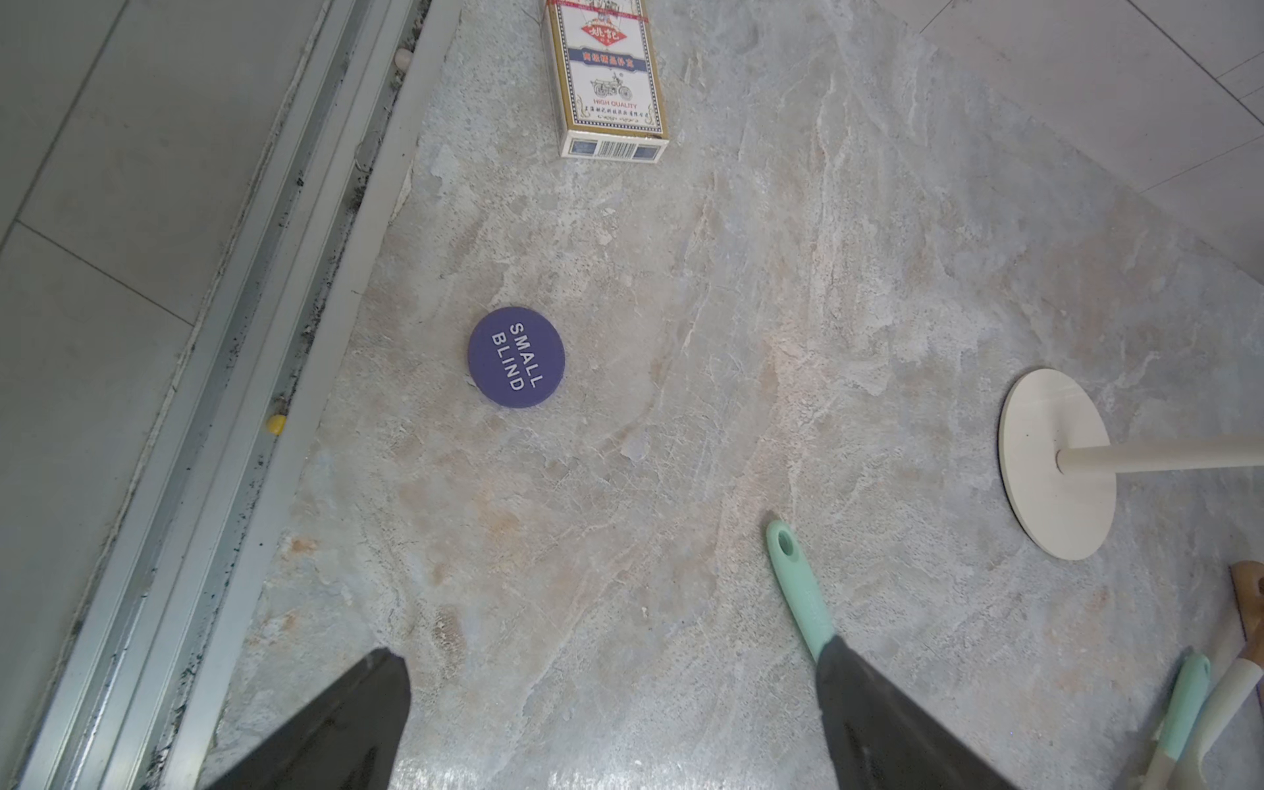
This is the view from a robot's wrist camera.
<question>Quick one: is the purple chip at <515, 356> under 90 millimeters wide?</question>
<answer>yes</answer>
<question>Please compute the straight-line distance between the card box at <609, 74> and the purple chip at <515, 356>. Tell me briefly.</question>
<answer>It comes to 155 millimeters.</answer>
